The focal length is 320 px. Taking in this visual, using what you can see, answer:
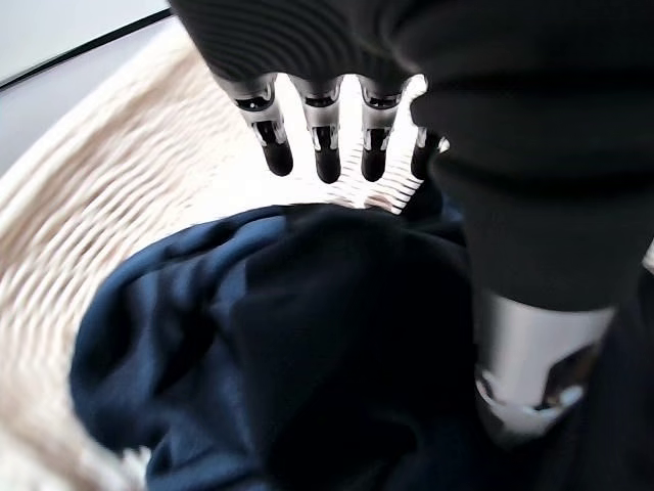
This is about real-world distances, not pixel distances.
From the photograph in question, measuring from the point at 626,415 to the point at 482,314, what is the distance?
0.10m

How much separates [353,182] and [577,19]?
207mm

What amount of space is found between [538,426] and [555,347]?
3.6 centimetres

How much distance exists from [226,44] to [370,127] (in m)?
0.07

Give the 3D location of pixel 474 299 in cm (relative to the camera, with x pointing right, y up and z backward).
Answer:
(3.6, -0.9, -8.2)

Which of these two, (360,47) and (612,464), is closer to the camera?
(360,47)

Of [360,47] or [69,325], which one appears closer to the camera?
[360,47]

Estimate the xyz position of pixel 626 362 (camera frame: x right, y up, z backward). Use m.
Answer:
(0.118, -0.040, -0.129)

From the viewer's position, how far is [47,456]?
16.7 cm

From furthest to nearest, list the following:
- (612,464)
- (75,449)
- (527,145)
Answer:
(75,449) > (612,464) > (527,145)

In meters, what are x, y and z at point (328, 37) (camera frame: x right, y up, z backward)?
(-0.001, 0.050, -0.072)

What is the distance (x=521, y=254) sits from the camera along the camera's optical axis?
0.06m

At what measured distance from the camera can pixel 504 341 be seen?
0.08 metres

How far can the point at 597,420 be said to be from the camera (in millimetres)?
118

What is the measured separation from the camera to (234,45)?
0.252 feet

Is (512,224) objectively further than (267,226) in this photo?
No

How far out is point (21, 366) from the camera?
0.635 ft

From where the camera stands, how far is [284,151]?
0.14 m

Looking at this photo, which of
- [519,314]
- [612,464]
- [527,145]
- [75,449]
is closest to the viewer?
[527,145]

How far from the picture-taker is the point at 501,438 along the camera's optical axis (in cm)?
10.2

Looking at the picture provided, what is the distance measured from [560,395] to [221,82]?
0.417 ft

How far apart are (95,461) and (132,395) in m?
0.08

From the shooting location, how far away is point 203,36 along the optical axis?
2.99 inches
